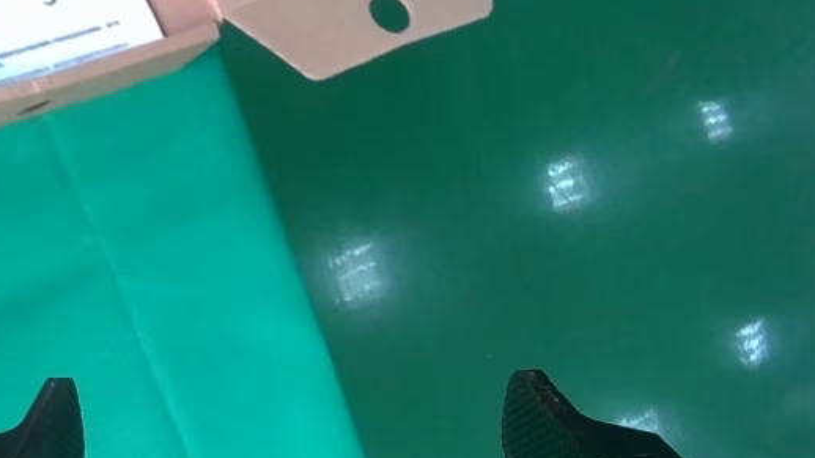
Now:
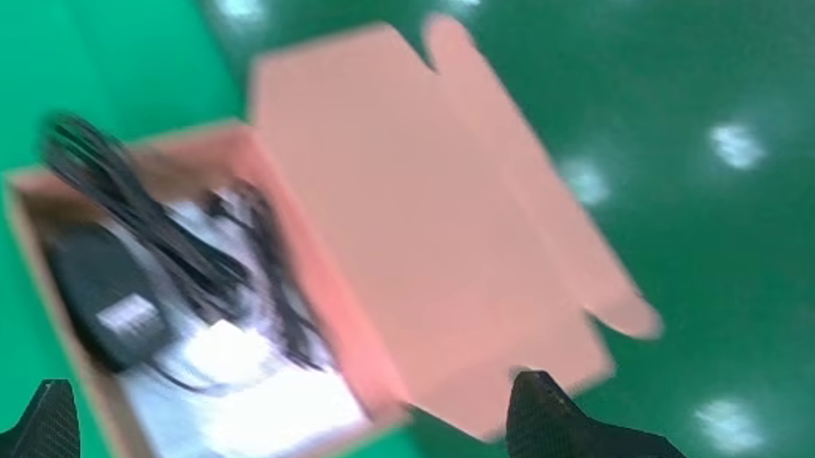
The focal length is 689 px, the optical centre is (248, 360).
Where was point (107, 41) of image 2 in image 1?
out of view
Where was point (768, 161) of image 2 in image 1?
out of view
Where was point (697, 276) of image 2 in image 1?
out of view
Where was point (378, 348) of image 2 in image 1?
out of view
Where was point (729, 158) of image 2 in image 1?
out of view
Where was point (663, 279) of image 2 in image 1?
out of view
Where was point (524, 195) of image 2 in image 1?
out of view
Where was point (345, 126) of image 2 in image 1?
out of view
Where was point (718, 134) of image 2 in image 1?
out of view
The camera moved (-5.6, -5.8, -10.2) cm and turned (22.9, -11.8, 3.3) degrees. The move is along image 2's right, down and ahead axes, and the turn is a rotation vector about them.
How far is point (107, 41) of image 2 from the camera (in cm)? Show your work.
Same point in image 1: out of view, so can't triangulate
Depth by eye ≈ 56.9 cm
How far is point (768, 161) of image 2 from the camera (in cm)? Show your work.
Same point in image 1: out of view, so can't triangulate
Depth by eye ≈ 62.6 cm
